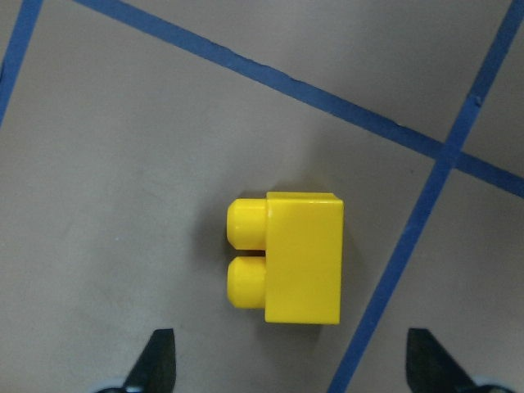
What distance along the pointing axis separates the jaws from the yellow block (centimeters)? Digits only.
3.0

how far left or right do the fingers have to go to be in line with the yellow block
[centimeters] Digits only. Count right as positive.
0.3

